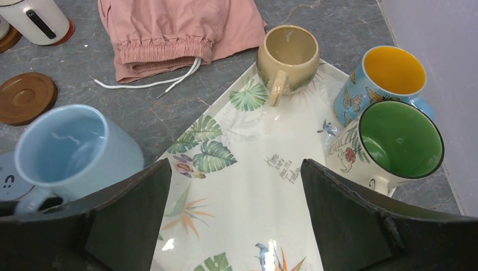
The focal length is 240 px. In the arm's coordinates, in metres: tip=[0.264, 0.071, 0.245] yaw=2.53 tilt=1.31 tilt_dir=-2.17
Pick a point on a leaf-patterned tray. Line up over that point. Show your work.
Leaf-patterned tray: at (236, 227)
Where the gripper would land: (240, 212)
Gap right in the picture ≈ -0.006 m
Gap up in the picture ≈ -0.020 m
Picture right, in the arm's axes = (cos(yaw), sin(yaw)) = (cos(2.53), sin(2.53)) = (-0.819, 0.574)
Picture up, in the arm's axes = (-sin(yaw), cos(yaw)) = (-0.574, -0.819)
Move = gap right × picture right + gap up × picture up = -0.006 × (-0.819, 0.574) + (-0.020) × (-0.574, -0.819) = (0.016, 0.013) m
Target = tip + move = (0.264, 0.071) + (0.016, 0.013) = (0.280, 0.084) m
Distance to move = √(0.016² + 0.013²) = 0.021 m
Lined up before moving (within 0.02 m)? 0.021 ≥ 0.02, so no
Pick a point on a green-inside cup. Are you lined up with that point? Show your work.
Green-inside cup: at (401, 136)
Where the gripper would land: (240, 212)
Gap right in the picture ≈ 0.225 m
Gap up in the picture ≈ 0.093 m
Picture right, in the arm's axes = (cos(yaw), sin(yaw)) = (cos(2.53), sin(2.53)) = (-0.819, 0.574)
Picture up, in the arm's axes = (-sin(yaw), cos(yaw)) = (-0.574, -0.819)
Move = gap right × picture right + gap up × picture up = 0.225 × (-0.819, 0.574) + 0.093 × (-0.574, -0.819) = (-0.238, 0.053) m
Target = tip + move = (0.264, 0.071) + (-0.238, 0.053) = (0.026, 0.124) m
Distance to move = √((-0.238)² + 0.053²) = 0.244 m
Lined up (within 0.02 m)? 0.244 ≥ 0.02, so no
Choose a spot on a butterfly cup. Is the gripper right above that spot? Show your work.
Butterfly cup: at (387, 78)
Where the gripper would land: (240, 212)
Gap right in the picture ≈ 0.222 m
Gap up in the picture ≈ 0.183 m
Picture right, in the arm's axes = (cos(yaw), sin(yaw)) = (cos(2.53), sin(2.53)) = (-0.819, 0.574)
Picture up, in the arm's axes = (-sin(yaw), cos(yaw)) = (-0.574, -0.819)
Move = gap right × picture right + gap up × picture up = 0.222 × (-0.819, 0.574) + 0.183 × (-0.574, -0.819) = (-0.287, -0.022) m
Target = tip + move = (0.264, 0.071) + (-0.287, -0.022) = (-0.023, 0.049) m
Distance to move = √((-0.287)² + (-0.022)²) = 0.288 m
Lined up (within 0.02 m)? 0.288 ≥ 0.02, so no
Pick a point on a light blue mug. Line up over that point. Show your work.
Light blue mug: at (78, 154)
Where the gripper would land: (240, 212)
Gap right in the picture ≈ -0.202 m
Gap up in the picture ≈ 0.057 m
Picture right, in the arm's axes = (cos(yaw), sin(yaw)) = (cos(2.53), sin(2.53)) = (-0.819, 0.574)
Picture up, in the arm's axes = (-sin(yaw), cos(yaw)) = (-0.574, -0.819)
Move = gap right × picture right + gap up × picture up = -0.202 × (-0.819, 0.574) + 0.057 × (-0.574, -0.819) = (0.133, -0.163) m
Target = tip + move = (0.264, 0.071) + (0.133, -0.163) = (0.397, -0.092) m
Distance to move = √(0.133² + (-0.163)²) = 0.210 m
Lined up before moving (within 0.02 m)? 0.210 ≥ 0.02, so no
